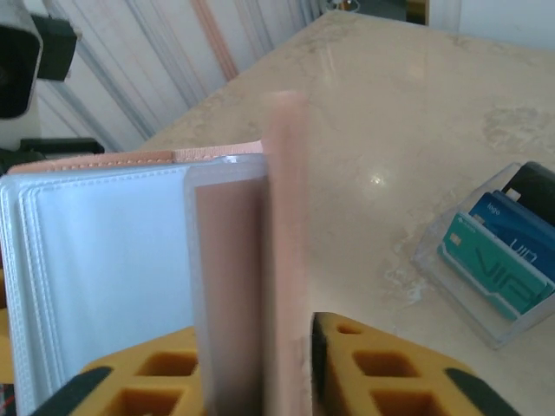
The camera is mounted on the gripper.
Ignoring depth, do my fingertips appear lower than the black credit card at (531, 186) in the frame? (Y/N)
Y
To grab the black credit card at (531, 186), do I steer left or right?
right
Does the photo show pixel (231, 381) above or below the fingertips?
below
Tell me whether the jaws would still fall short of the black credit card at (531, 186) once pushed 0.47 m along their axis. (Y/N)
N
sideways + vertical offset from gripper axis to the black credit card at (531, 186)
0.216 m to the right, 0.043 m down
